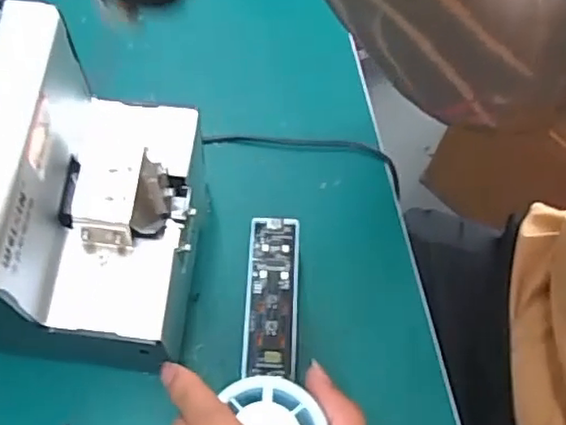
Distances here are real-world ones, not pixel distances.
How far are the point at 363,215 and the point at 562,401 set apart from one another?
0.627 ft

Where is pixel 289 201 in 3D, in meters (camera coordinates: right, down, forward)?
(0.003, -0.006, 0.404)

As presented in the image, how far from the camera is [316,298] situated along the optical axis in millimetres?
389

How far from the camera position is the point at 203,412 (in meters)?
0.257

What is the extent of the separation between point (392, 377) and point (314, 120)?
16.5 cm

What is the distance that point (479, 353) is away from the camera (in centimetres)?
55.3

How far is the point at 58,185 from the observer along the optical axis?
292 mm

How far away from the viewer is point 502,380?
54.5 cm

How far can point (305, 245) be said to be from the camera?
1.309ft

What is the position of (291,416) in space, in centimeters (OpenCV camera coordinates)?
(0.4, 9.3, 27.4)

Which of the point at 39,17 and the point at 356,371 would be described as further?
the point at 356,371

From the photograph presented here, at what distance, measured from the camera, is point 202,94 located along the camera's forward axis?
394 mm

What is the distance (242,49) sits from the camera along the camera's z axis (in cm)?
39.0

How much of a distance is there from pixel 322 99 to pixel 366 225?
8.3 centimetres

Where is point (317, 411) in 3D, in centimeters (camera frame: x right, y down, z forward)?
(1.6, 9.2, 27.7)

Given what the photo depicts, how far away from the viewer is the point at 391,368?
36.9cm

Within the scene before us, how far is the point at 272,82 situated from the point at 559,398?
0.288 m

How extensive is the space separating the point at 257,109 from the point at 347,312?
14.0 centimetres

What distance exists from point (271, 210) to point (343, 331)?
3.51 inches
